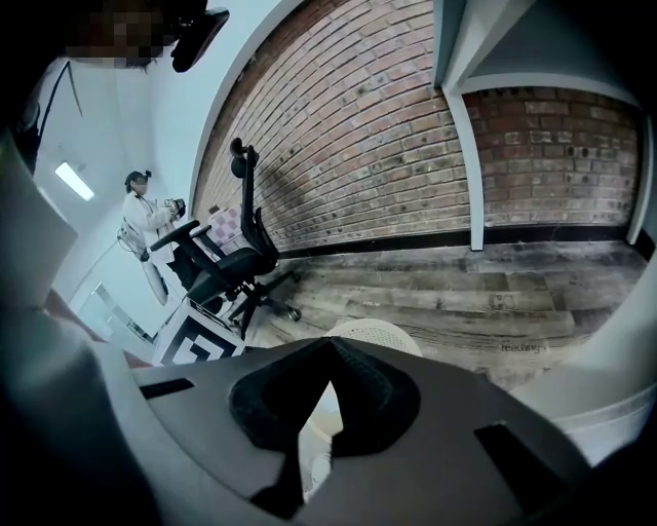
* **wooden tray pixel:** Wooden tray not found.
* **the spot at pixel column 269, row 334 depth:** 85.7 centimetres.
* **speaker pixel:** No speaker visible.
